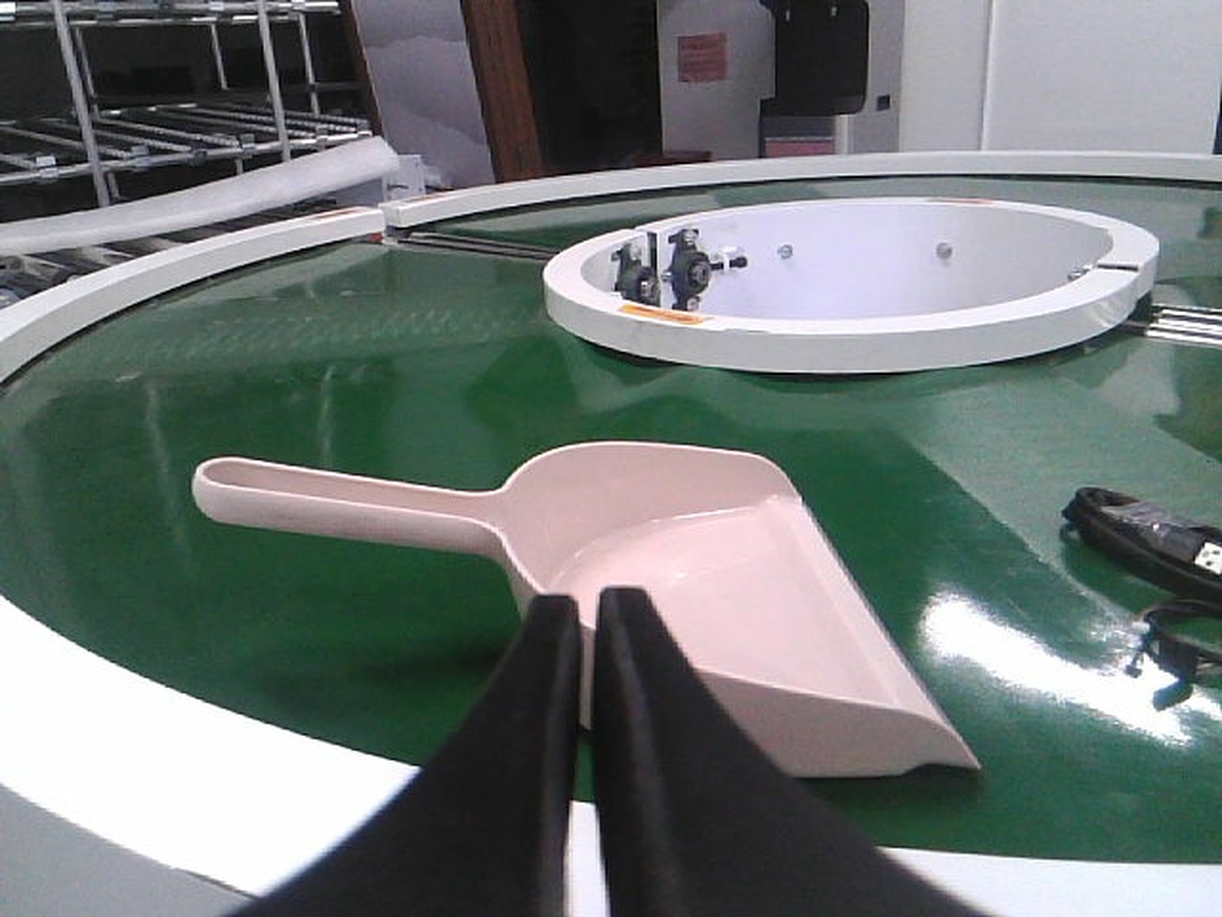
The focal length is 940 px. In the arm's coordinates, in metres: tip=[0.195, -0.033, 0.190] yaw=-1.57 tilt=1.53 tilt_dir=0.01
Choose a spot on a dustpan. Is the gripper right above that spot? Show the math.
Dustpan: pixel (669, 575)
Where the gripper would land: below the picture
Gap right in the picture ~ 0.028 m
Gap up in the picture ~ 0.285 m
Picture right, in the arm's axes = (cos(yaw), sin(yaw)) = (cos(-1.57), sin(-1.57)) = (0.001, -1.000)
Picture up, in the arm's axes = (-sin(yaw), cos(yaw)) = (1.000, 0.001)
Move = gap right * picture right + gap up * picture up = 0.028 * (0.001, -1.000) + 0.285 * (1.000, 0.001) = (0.285, -0.028) m
New position = tip + move = (0.195, -0.033) + (0.285, -0.028) = (0.480, -0.061) m
Distance to move = sqrt(0.285**2 + (-0.028)**2) = 0.286 m
Lined up (within 0.02 m)? 0.286 >= 0.02, so no
